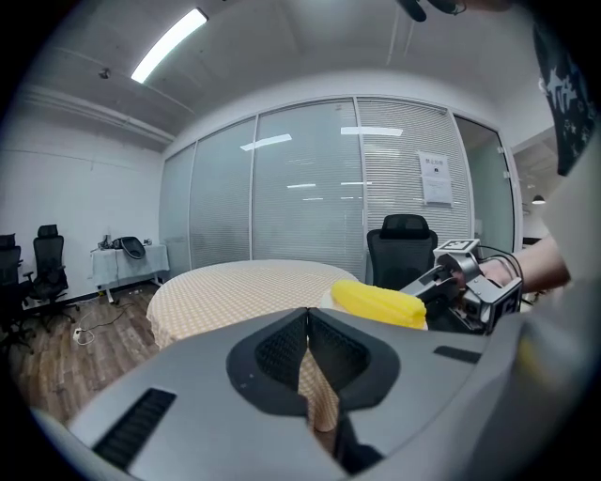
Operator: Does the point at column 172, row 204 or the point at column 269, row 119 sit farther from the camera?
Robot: point at column 172, row 204
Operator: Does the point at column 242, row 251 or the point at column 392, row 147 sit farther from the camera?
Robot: point at column 242, row 251
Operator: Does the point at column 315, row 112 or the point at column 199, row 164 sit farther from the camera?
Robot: point at column 199, row 164
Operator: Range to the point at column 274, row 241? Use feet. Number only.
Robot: 4.4
